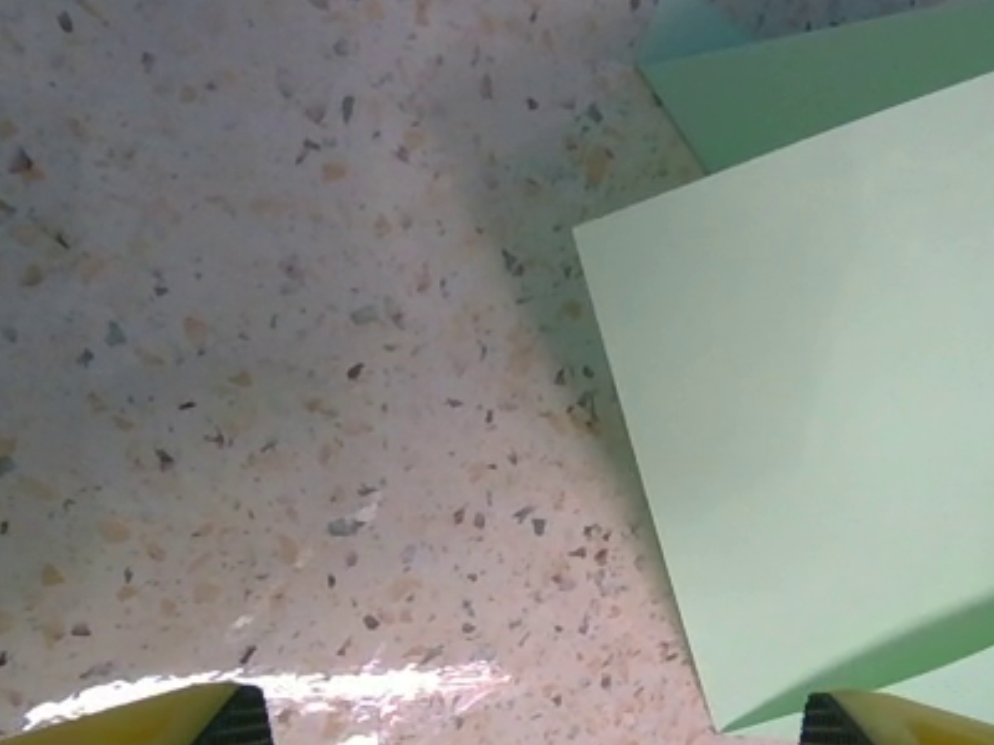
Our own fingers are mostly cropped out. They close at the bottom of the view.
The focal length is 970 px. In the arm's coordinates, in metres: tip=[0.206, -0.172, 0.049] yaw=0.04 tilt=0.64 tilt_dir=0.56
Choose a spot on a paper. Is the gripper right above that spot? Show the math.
Paper: pixel (945, 329)
Spot straight below the gripper: (367, 591)
Error right in the picture ≈ 0.069 m
Error up in the picture ≈ 0.033 m
Picture right, in the arm's axes = (cos(yaw), sin(yaw)) = (cos(0.04), sin(0.04)) = (0.999, 0.040)
Picture up, in the arm's axes = (-sin(yaw), cos(yaw)) = (-0.040, 0.999)
Move = error right · picture right + error up · picture up = 0.069 · (0.999, 0.040) + 0.033 · (-0.040, 0.999) = (0.068, 0.036) m
New position = tip + move = (0.206, -0.172) + (0.068, 0.036) = (0.274, -0.136) m
Length of the move = √(0.068² + 0.036²) = 0.077 m
Lined up (within 0.02 m)? 0.077 ≥ 0.02, so no
